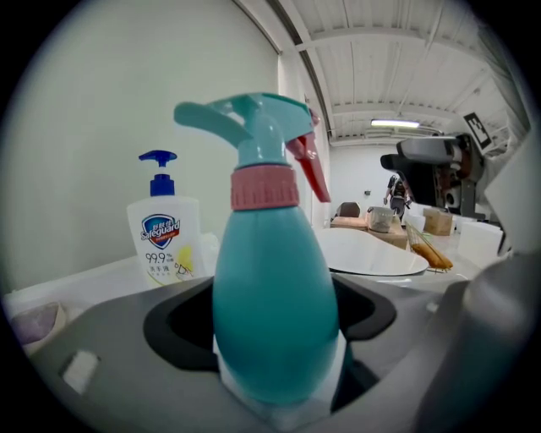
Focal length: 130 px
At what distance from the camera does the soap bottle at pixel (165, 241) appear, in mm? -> The camera is 116 mm from the soap bottle at pixel (165, 241).
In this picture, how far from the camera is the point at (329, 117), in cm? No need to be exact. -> 225 cm, roughly.
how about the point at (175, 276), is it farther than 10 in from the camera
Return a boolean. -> False
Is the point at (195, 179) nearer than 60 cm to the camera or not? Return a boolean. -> True
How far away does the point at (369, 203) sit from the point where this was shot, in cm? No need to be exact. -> I'd estimate 294 cm.
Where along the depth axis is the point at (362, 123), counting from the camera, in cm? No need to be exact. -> 238 cm, roughly.
